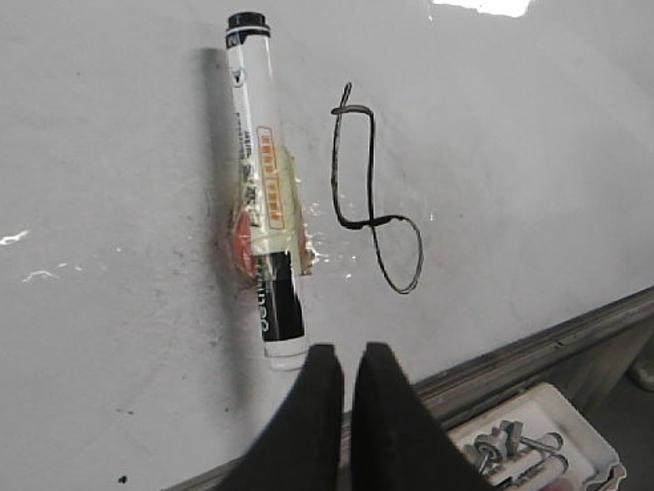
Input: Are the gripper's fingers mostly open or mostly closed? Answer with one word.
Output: Closed
Input: Measure the straight-line distance from the white marker at (265, 193) to the whiteboard at (566, 140).
Output: 25.4 centimetres
Input: checking depth order, the whiteboard at (566, 140) or the white marker at (265, 193) nearer the camera?
Output: the white marker
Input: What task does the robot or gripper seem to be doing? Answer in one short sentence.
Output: It may be about to grasp the marker on the white surface, though the photo doesn't make the task certain.
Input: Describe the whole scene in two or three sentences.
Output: A white marker with black parts and orange printing is on a shiny white surface, with something red and yellowish behind it and a bent dark wire to its right. Two dark gripper fingers reach in from the bottom edge. At the lower right, beyond the edge of the surface, a white tray holds metal hardware and some white cylindrical items.
